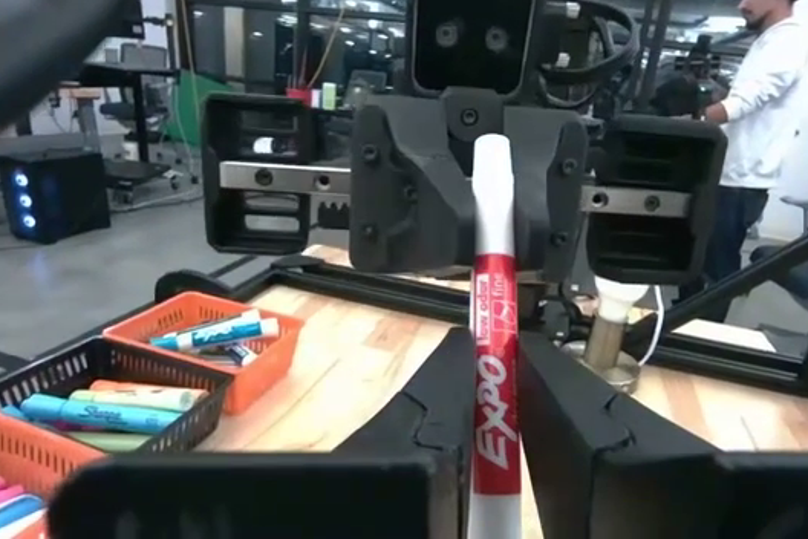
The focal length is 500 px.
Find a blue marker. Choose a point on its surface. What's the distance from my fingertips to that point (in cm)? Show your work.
Where the fingertips would meet: pixel (497, 354), depth ≈ 11.0 cm
Blue marker: pixel (45, 408), depth ≈ 36.7 cm
Ahead = object depth - fingertip depth = 36.7 - 11.0 = 25.7 cm
Right of the fingertips ≈ -31.5 cm
Down from the fingertips ≈ 8.6 cm
Distance = √(ahead² + right² + down²) = √(25.7² + (-31.5)² + 8.6²) = 41.6 cm
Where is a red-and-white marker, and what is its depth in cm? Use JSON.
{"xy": [495, 501], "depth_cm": 9.4}
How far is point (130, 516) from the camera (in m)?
0.036
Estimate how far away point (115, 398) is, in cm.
39.4
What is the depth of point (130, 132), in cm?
425.7
